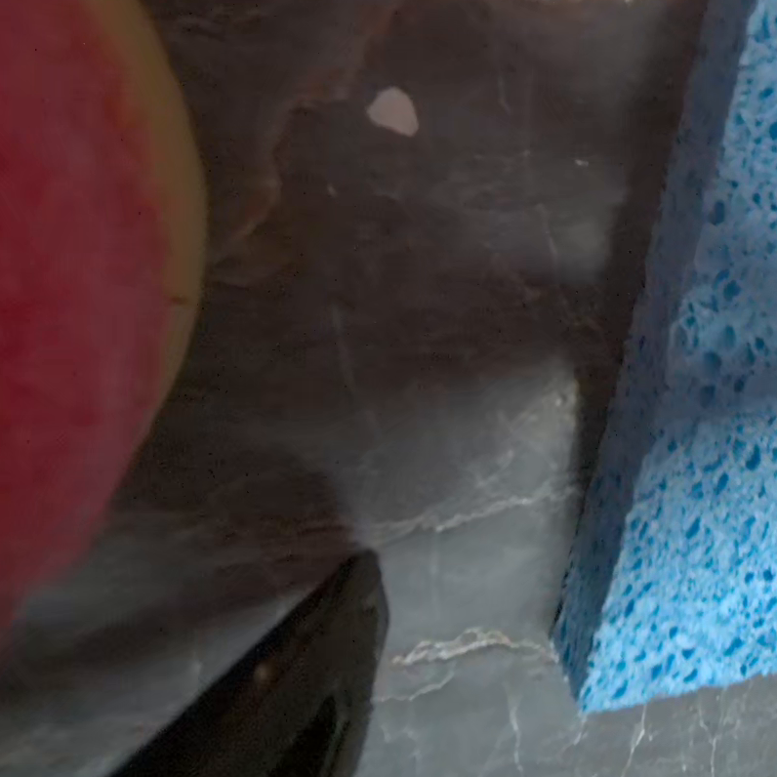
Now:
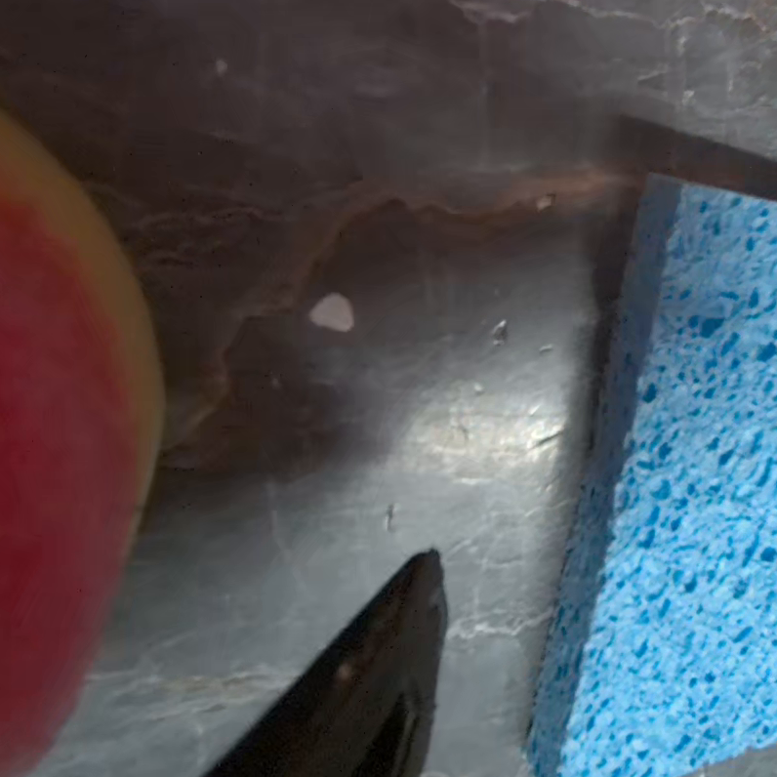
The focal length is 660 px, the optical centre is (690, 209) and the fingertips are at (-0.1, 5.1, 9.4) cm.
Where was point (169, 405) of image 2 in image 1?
[212, 209]
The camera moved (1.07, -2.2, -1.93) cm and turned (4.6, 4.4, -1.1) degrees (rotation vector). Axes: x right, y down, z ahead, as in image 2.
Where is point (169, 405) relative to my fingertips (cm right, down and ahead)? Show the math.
Match in image 1: (212, 209)
Lens distortion: small, but non-square pixels can throw off triangulation
Depth by eye ≈ 9.8 cm
Right of the camera ≈ -7.8 cm
Down from the camera ≈ 2.7 cm
From the fingertips = (right, down, depth) - fingertips = (-7.8, 2.7, 9.8) - (-0.1, 5.1, 9.4) = (-7.7, -2.4, 0.4) cm
Would the fingertips close on that exact spot? no
